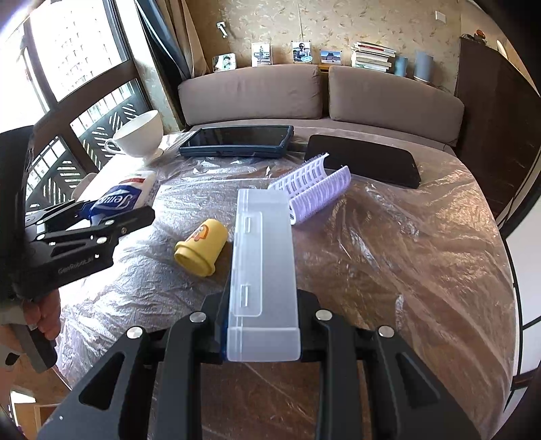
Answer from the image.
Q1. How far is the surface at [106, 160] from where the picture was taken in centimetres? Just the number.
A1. 100.6

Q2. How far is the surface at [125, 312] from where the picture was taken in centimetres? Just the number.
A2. 15.2

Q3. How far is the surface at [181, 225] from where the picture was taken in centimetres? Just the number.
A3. 20.1

